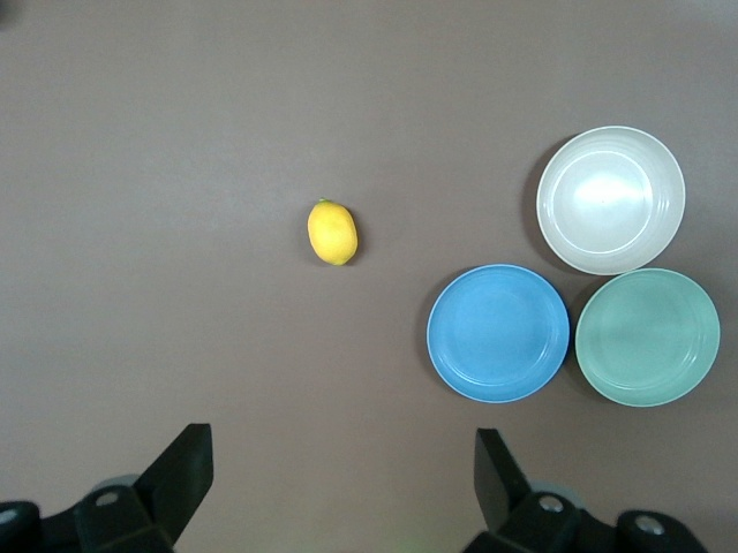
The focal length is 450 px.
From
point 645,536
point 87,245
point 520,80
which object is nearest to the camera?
point 645,536

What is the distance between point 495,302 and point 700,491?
425 millimetres

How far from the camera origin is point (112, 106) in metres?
0.625

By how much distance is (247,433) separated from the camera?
677 mm

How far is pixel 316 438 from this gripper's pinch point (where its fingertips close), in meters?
0.544

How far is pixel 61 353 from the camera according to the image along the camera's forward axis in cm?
67.1

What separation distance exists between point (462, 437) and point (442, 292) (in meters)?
0.222

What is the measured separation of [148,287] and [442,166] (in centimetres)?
46.0

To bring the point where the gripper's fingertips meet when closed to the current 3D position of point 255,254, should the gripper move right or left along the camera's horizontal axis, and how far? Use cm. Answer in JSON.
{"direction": "left", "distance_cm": 15.8}

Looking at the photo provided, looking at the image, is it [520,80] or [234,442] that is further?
[234,442]

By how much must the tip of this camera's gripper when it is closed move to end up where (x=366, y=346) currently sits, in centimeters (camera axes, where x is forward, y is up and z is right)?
(49.1, -3.2, 0.1)

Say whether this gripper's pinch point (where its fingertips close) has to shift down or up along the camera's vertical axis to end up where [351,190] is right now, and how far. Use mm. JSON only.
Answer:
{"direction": "up", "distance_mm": 190}

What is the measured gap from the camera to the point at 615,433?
65.6cm

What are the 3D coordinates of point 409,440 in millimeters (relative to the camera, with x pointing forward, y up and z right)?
(670, -239, 56)

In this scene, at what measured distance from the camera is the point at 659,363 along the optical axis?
632 mm

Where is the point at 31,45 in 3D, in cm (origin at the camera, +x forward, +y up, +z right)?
(61.8, 32.8, -47.3)

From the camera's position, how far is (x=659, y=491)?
2.179 ft

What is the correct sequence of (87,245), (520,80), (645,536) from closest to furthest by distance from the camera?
(645,536), (520,80), (87,245)

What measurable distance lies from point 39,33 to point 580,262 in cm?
81.0

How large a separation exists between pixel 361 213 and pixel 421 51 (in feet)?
0.768

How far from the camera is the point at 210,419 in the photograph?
676mm

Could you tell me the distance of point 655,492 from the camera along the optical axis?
26.17 inches

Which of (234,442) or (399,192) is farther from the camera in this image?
(234,442)

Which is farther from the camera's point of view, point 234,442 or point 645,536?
point 234,442

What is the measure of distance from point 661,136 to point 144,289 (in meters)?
0.762

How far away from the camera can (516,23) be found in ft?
1.954

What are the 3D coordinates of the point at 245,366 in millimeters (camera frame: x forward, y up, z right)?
(664, -127, -190)
